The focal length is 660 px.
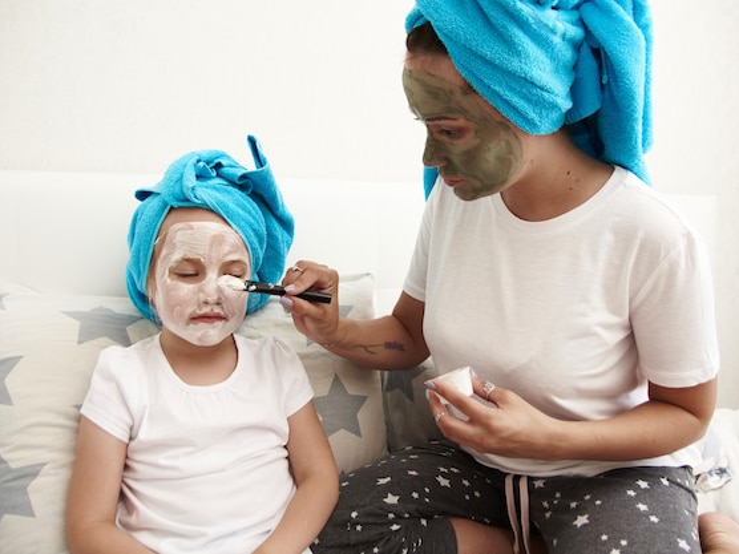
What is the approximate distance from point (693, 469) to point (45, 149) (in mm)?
1341

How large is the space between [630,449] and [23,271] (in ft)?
3.47

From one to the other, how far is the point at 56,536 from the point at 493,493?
682 mm

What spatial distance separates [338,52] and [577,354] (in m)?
0.86

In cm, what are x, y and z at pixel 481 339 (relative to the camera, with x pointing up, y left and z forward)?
(-10, -18, 104)

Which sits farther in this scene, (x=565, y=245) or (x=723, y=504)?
(x=723, y=504)

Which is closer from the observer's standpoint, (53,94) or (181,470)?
(181,470)

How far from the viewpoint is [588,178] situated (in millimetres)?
986

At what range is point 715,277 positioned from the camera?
2003 mm

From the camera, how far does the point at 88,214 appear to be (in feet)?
3.96

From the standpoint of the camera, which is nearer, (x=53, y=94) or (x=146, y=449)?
(x=146, y=449)

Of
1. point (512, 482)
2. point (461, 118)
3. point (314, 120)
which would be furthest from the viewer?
point (314, 120)

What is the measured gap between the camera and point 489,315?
3.42 feet

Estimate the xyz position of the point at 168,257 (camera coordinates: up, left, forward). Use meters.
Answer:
(0.03, 0.30, 0.99)

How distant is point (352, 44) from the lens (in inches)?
58.0

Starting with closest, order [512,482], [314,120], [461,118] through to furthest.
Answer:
[461,118] → [512,482] → [314,120]

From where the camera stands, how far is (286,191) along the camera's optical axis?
1.34m

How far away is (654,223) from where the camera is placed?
0.93 m

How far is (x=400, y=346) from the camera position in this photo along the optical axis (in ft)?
4.05

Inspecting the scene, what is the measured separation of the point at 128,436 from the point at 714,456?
1.10 m

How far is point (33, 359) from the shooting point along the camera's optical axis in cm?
103

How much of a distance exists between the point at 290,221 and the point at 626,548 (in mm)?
720

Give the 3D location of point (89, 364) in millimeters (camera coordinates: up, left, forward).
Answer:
(-143, 455, 1057)
